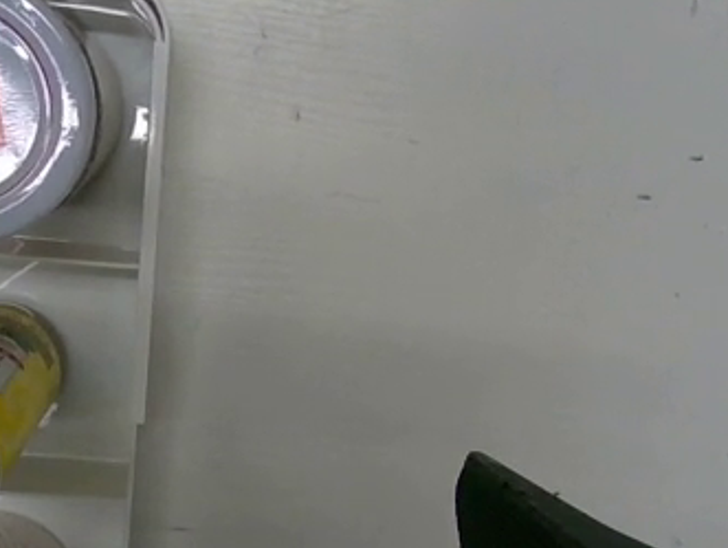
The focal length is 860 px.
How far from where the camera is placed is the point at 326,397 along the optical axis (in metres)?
0.32

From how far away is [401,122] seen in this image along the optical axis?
30.8 cm

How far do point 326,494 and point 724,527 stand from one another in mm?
162

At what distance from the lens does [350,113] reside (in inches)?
11.97

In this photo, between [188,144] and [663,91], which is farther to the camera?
[663,91]

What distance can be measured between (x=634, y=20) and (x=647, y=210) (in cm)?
6.4

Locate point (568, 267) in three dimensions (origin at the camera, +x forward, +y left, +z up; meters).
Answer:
(0.328, -0.073, 0.001)

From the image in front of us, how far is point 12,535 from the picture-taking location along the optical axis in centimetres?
28.7

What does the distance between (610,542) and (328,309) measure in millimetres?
213

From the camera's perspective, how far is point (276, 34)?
295 millimetres

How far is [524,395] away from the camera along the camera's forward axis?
0.33 m

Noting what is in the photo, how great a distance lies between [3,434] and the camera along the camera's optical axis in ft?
0.69

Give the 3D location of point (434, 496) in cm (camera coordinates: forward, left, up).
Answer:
(33.4, -2.7, -8.6)

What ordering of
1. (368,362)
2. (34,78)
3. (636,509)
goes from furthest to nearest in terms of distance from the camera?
(636,509) → (368,362) → (34,78)

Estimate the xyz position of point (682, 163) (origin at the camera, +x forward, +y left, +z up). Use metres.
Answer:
(0.329, -0.111, 0.037)

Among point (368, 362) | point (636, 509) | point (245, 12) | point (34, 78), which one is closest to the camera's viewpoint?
point (34, 78)

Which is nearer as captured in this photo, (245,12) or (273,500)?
(245,12)

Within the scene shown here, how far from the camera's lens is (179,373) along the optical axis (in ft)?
1.01

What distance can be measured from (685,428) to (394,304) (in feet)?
0.41

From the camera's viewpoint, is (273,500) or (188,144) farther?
(273,500)

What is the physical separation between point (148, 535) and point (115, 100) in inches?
6.36

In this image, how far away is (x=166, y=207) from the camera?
297mm
